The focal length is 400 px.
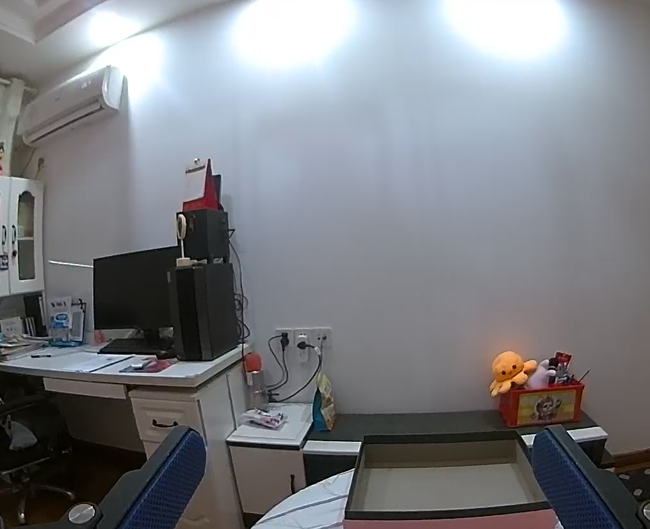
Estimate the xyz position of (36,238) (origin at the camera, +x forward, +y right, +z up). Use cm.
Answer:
(193.0, -176.3, 22.2)

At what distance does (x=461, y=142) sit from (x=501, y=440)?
128.5cm

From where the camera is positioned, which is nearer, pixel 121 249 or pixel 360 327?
pixel 360 327

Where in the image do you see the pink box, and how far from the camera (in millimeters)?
(448, 523), 372 millimeters

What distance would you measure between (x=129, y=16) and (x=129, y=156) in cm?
83.3

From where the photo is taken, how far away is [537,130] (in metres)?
1.460

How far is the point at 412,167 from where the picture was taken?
1561 millimetres

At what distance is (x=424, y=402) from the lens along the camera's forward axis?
5.043 ft

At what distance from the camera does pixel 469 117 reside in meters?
1.519

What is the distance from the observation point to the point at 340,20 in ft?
5.377

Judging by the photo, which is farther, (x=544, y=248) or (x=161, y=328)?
(x=161, y=328)

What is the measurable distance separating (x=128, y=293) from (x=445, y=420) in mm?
1479

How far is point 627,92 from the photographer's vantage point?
136.6cm

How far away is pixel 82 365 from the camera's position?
1390 mm

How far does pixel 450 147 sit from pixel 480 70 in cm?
42.0

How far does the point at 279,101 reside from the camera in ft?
5.518

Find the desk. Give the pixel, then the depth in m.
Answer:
(117,370), 1.272 m

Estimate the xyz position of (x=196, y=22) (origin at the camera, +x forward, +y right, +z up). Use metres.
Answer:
(1.794, -0.725, 1.338)
